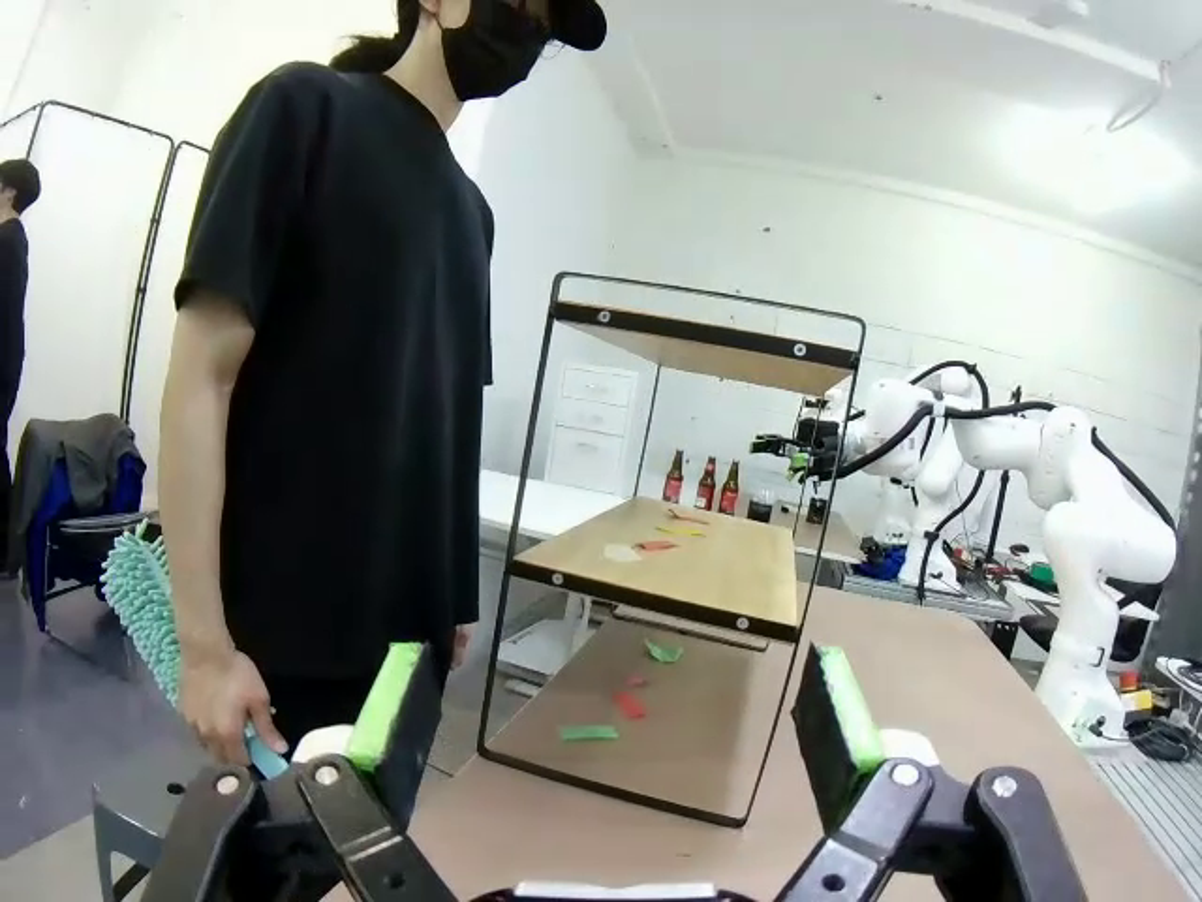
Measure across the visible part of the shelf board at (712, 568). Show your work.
Actual size ~ 19.0 cm
Edges: (562, 535), (795, 587)
Size in the image = sqrt((795 - 562)**2 + (587 - 535)**2) = 239 px
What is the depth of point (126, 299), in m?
2.870
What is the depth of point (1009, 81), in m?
2.507
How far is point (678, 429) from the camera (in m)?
3.832
